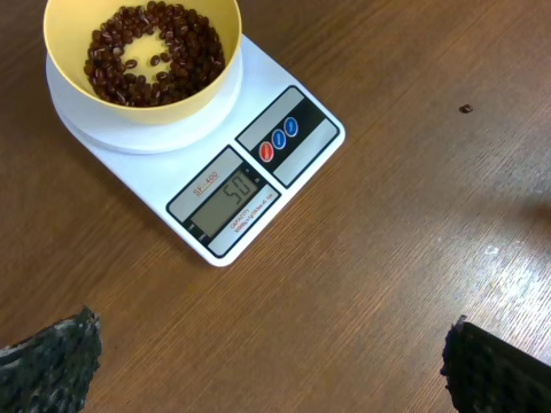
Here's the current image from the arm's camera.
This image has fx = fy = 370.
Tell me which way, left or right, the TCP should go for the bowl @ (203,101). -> left
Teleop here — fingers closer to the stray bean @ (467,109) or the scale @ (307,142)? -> the scale
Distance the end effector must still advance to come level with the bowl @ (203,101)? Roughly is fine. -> about 18 cm
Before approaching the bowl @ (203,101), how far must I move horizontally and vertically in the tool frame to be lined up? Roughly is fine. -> left 5 cm, then up 3 cm
